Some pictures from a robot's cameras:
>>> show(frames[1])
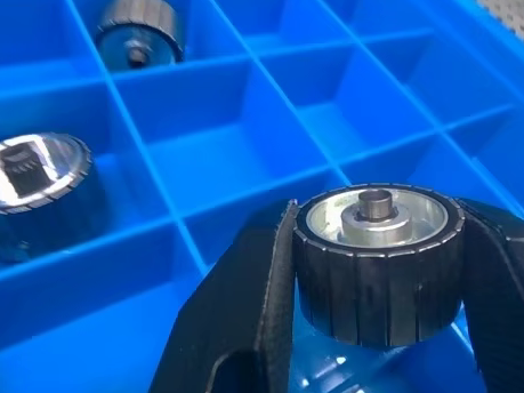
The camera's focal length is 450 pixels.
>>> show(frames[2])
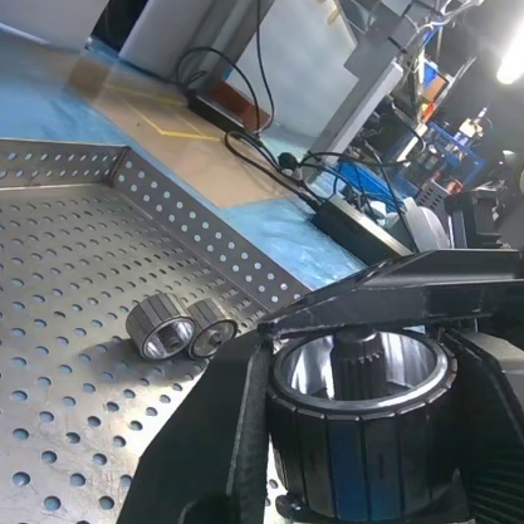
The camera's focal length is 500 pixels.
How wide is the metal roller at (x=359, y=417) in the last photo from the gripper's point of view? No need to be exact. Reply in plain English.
The metal roller at (x=359, y=417) in the last photo measures 31 mm across.

